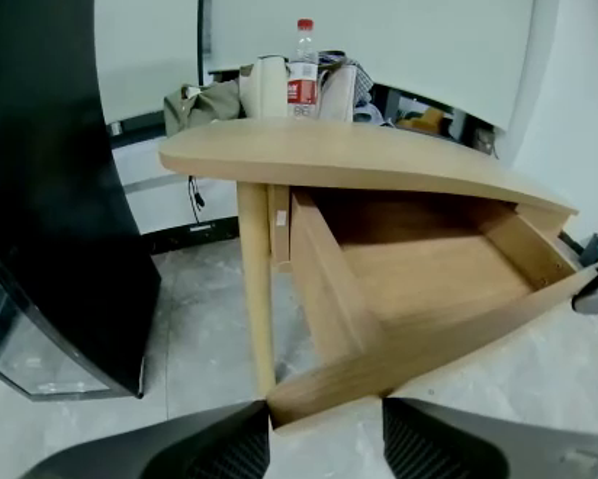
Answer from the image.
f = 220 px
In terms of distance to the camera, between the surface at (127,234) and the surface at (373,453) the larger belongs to the surface at (127,234).
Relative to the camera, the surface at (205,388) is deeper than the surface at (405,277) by 18.0 cm.
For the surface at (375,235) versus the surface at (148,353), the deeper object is the surface at (148,353).
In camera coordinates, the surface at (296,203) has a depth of 19.8 cm.
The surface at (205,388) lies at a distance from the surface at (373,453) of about 38.2 cm.
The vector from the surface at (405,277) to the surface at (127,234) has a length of 63.7 cm.
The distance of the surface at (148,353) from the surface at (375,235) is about 58.9 cm.
